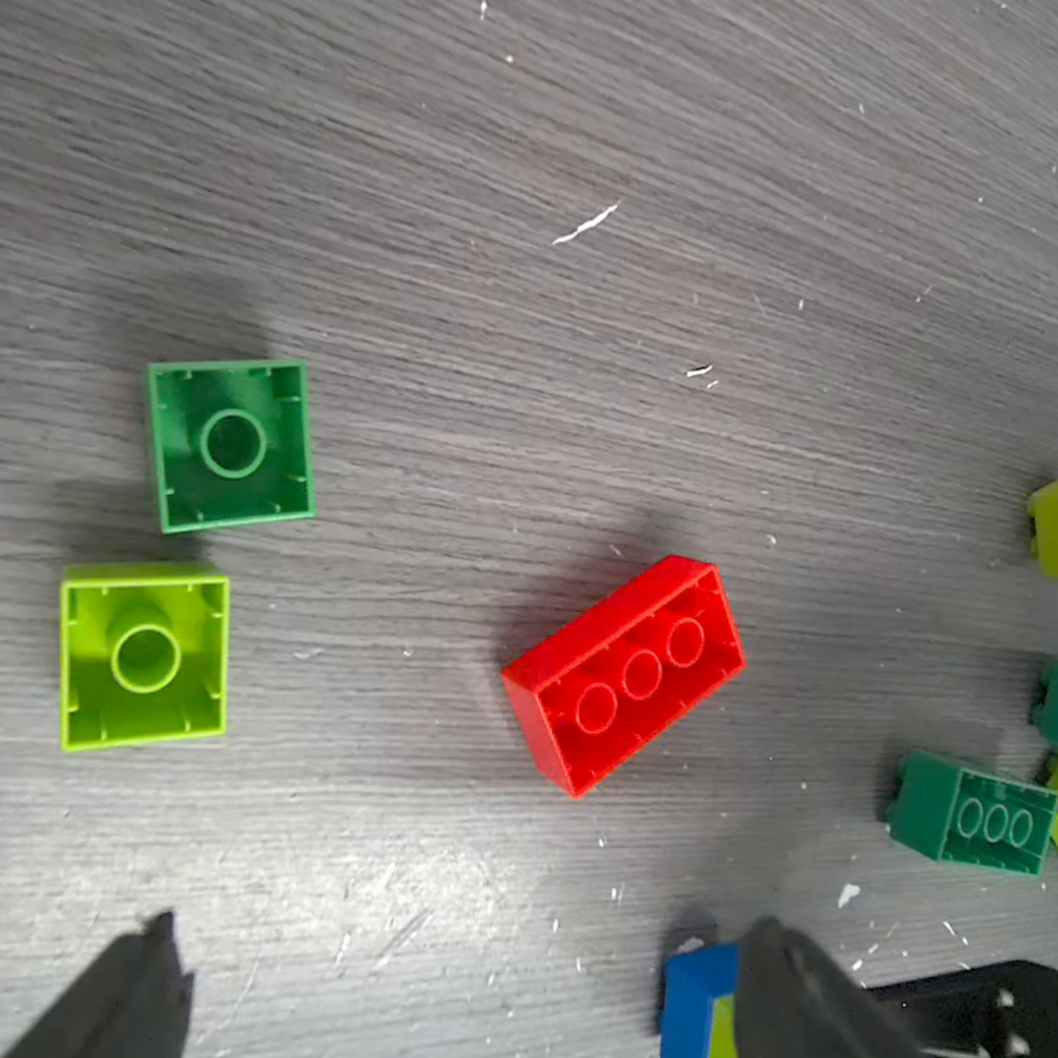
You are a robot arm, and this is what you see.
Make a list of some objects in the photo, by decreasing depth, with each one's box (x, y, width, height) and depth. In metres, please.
red toy block: [502, 556, 243, 243], 0.222 m
lime green toy block: [148, 362, 167, 171], 0.178 m
lime green toy block: [61, 563, 168, 187], 0.172 m

